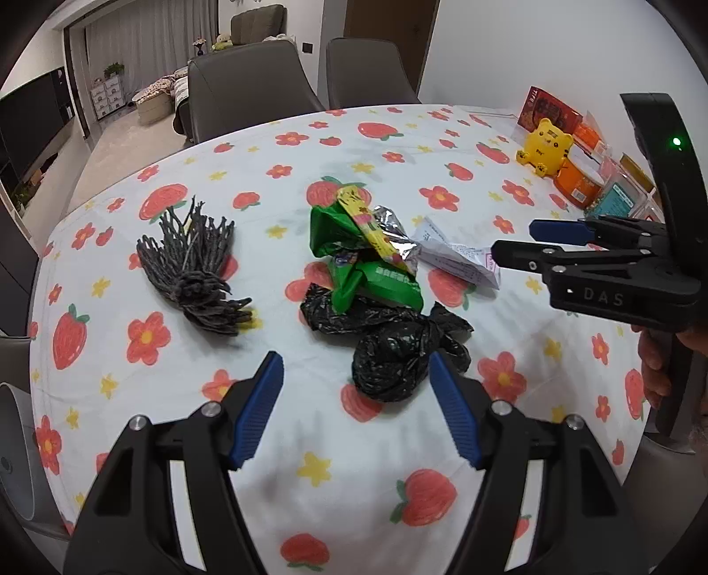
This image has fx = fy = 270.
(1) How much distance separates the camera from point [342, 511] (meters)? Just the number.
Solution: 0.144
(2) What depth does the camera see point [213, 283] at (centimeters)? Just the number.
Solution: 17.6
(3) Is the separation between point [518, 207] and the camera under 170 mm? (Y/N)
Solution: N
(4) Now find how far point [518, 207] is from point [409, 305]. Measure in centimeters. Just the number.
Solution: 30.8
